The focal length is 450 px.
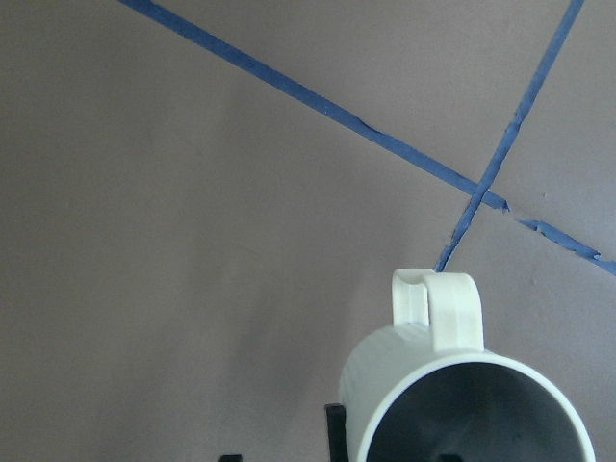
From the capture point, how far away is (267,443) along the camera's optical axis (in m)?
0.346

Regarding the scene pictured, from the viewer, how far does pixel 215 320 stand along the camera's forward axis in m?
0.324

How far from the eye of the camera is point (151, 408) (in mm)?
326

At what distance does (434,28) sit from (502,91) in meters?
0.070

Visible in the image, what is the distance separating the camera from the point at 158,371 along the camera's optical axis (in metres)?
0.323

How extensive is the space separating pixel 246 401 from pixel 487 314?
20.1cm

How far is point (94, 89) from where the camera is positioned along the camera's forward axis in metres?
0.285

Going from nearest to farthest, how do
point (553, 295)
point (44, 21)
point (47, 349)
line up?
point (44, 21), point (47, 349), point (553, 295)

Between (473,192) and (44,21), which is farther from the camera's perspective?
(473,192)

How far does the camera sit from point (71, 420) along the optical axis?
0.318 meters

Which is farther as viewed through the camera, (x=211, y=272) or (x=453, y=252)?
(x=453, y=252)

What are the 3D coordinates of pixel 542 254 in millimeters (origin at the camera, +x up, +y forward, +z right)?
(-17, 359, 188)

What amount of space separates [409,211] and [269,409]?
0.184 m

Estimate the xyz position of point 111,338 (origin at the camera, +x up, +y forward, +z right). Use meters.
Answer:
(-0.073, 0.314, -0.138)

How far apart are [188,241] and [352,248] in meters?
0.118

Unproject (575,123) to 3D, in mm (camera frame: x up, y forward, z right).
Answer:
(85, 345, 206)

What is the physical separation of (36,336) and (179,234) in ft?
0.392

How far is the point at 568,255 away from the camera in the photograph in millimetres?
363

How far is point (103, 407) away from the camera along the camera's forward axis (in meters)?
0.320

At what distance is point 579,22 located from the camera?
33.2 centimetres

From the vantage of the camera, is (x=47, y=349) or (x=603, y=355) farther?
(x=603, y=355)

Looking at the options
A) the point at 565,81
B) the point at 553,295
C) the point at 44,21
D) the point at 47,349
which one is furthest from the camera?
the point at 553,295

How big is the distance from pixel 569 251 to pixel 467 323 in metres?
0.260
